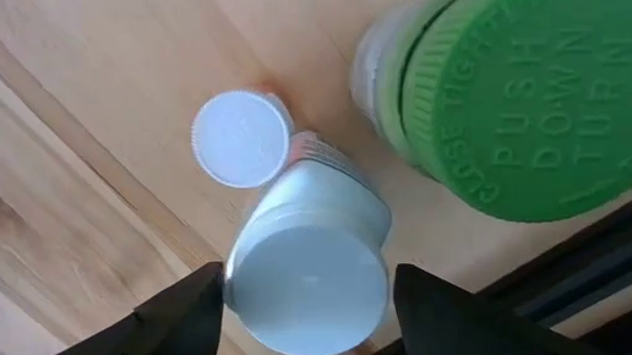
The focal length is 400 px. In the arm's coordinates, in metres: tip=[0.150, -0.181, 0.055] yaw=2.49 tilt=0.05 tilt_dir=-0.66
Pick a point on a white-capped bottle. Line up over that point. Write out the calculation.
White-capped bottle: pixel (309, 278)
Spot straight below the gripper: (317, 283)
Offset right in the image ≈ -0.002 m
Offset up in the image ≈ 0.006 m
Image right, in the arm's axes = (cos(yaw), sin(yaw)) = (cos(2.49), sin(2.49)) = (-0.795, 0.606)
Image up, in the arm's axes = (-sin(yaw), cos(yaw)) = (-0.606, -0.795)
Move = offset right · image right + offset up · image up = -0.002 · (-0.795, 0.606) + 0.006 · (-0.606, -0.795) = (-0.002, -0.006) m
Target = tip + move = (0.150, -0.181) + (-0.002, -0.006) = (0.148, -0.187) m
Length of the move = √((-0.002)² + (-0.006)²) = 0.006 m
Lined up already (within 0.02 m)? 0.006 < 0.02, so yes
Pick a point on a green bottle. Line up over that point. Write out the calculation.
Green bottle: pixel (523, 93)
Spot straight below the gripper: (317, 283)
Offset right in the image ≈ 0.034 m
Offset up in the image ≈ 0.051 m
Image right, in the arm's axes = (cos(yaw), sin(yaw)) = (cos(2.49), sin(2.49)) = (-0.795, 0.606)
Image up, in the arm's axes = (-sin(yaw), cos(yaw)) = (-0.606, -0.795)
Move = offset right · image right + offset up · image up = 0.034 · (-0.795, 0.606) + 0.051 · (-0.606, -0.795) = (-0.058, -0.020) m
Target = tip + move = (0.150, -0.181) + (-0.058, -0.020) = (0.092, -0.201) m
Length of the move = √((-0.058)² + (-0.020)²) = 0.061 m
Lined up already (within 0.02 m)? 0.061 ≥ 0.02, so no
